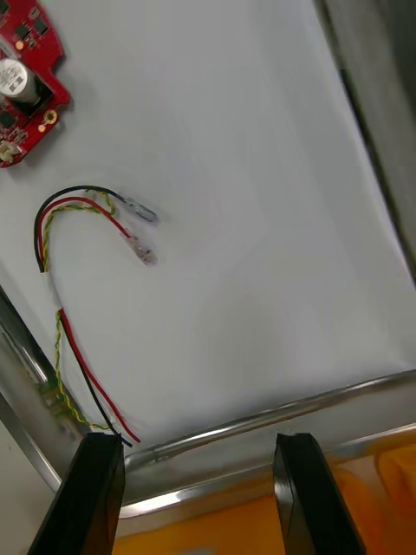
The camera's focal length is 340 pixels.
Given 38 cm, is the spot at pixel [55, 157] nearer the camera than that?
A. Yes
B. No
A.

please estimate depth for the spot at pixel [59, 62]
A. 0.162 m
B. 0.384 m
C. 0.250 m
A.

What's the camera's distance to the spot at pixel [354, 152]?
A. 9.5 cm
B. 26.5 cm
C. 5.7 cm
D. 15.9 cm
D.

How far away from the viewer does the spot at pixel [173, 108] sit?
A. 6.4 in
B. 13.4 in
A.

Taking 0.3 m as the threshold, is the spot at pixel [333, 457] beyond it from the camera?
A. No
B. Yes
A.

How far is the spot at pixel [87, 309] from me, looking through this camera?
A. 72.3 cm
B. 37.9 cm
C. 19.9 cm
C.

